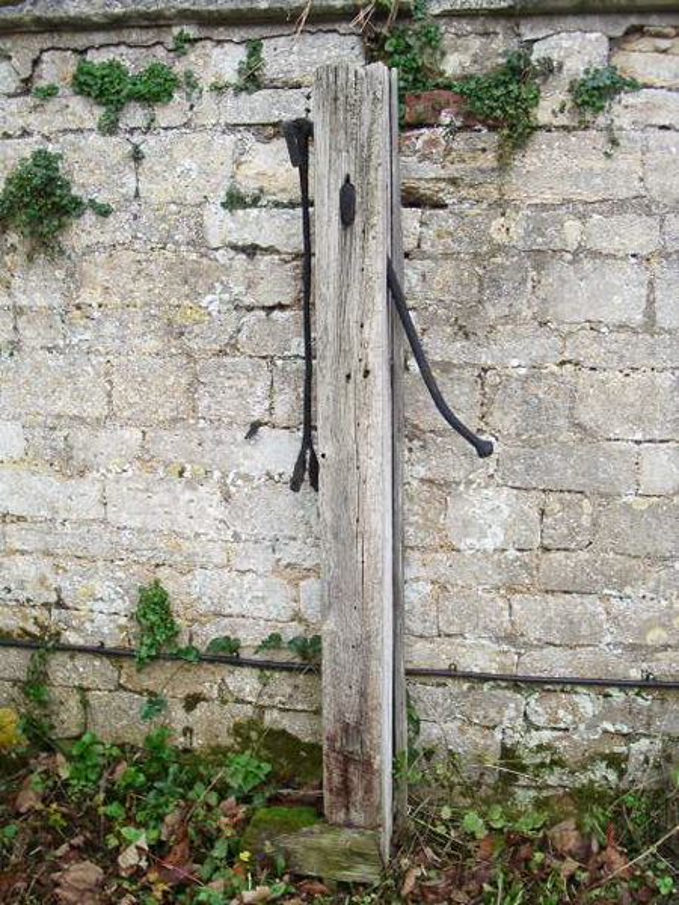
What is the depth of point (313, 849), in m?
2.549
